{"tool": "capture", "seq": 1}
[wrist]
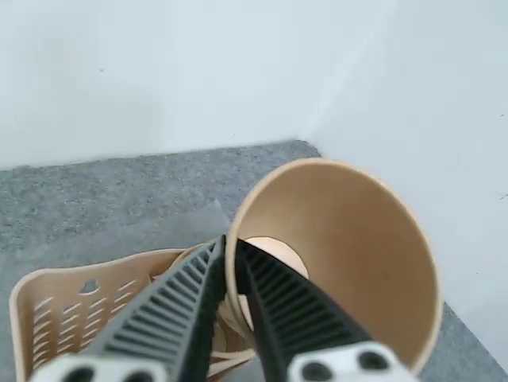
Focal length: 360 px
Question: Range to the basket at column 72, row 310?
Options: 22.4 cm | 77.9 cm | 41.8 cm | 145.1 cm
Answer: 22.4 cm

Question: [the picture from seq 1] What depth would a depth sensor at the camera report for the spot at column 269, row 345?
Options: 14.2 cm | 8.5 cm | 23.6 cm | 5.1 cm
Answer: 8.5 cm

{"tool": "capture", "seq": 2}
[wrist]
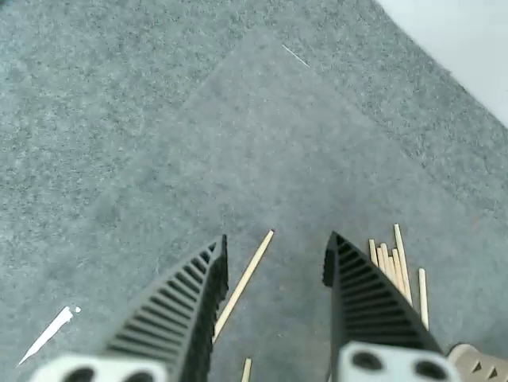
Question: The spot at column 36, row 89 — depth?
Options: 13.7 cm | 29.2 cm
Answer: 29.2 cm

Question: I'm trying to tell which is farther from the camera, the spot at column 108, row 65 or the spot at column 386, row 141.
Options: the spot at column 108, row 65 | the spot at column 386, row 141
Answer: the spot at column 386, row 141

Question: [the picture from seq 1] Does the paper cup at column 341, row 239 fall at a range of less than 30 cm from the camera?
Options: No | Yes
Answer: Yes

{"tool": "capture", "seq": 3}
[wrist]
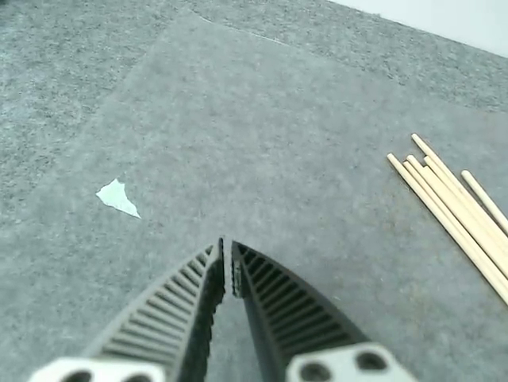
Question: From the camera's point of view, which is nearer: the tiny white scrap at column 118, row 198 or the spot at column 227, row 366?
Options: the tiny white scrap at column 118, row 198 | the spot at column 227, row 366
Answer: the spot at column 227, row 366

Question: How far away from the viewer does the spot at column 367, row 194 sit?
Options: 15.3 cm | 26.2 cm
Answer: 26.2 cm

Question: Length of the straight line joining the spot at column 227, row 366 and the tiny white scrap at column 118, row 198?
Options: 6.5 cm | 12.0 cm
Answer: 12.0 cm

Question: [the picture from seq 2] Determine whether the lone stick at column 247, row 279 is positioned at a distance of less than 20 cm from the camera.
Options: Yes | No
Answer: No

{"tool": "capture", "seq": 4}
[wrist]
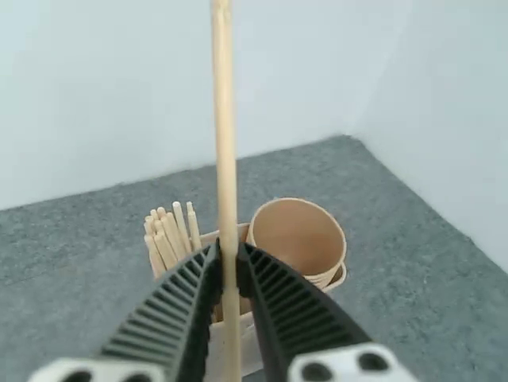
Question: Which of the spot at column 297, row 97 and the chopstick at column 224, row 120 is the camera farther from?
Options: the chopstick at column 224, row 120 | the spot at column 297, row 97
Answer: the spot at column 297, row 97

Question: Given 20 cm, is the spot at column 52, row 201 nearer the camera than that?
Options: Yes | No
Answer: No

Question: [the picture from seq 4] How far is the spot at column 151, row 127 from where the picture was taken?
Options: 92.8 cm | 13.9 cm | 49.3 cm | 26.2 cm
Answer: 49.3 cm

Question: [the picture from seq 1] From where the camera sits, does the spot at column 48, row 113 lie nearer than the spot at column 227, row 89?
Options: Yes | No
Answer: Yes

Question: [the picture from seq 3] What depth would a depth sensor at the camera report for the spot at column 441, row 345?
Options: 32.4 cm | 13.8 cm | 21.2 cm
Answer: 21.2 cm

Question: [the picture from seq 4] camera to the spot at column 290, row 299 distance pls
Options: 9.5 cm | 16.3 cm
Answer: 9.5 cm

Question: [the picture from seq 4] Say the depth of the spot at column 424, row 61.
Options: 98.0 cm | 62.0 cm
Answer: 62.0 cm

